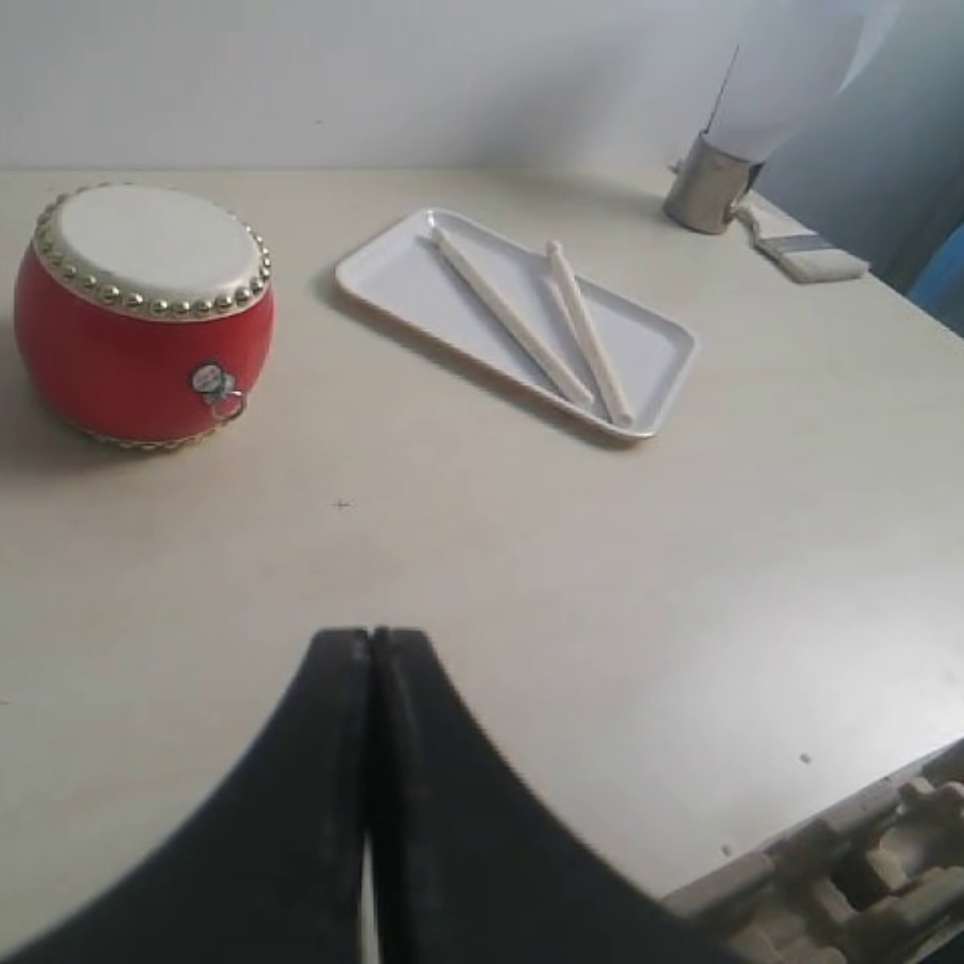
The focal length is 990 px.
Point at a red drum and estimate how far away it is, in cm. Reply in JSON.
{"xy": [147, 310], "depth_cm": 46.8}
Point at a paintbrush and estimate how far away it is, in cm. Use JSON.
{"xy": [796, 246], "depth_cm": 96.4}
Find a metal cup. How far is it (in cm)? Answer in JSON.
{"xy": [709, 181], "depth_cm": 91.7}
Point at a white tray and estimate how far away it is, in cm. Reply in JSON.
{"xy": [392, 288], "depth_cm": 73.4}
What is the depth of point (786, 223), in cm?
99.8
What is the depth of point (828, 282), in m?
0.94
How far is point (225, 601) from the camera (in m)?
0.47
